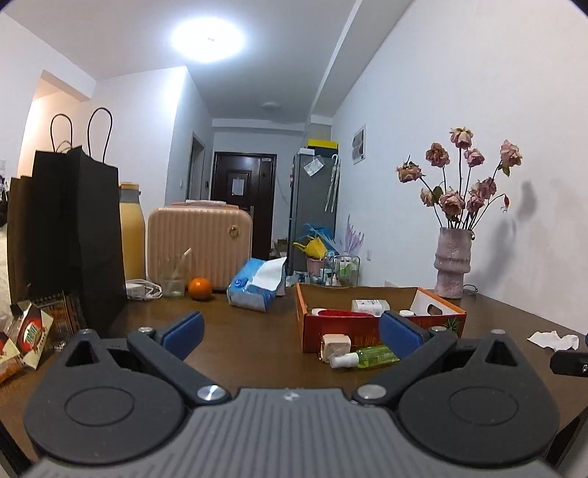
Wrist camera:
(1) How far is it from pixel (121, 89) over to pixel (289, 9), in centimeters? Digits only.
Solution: 226
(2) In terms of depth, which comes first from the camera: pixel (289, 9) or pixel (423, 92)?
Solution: pixel (423, 92)
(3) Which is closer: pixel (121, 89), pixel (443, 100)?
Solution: pixel (443, 100)
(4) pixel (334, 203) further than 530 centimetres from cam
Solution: no
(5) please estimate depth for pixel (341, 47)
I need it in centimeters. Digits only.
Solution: 200
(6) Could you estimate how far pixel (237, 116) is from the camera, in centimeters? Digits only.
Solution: 438
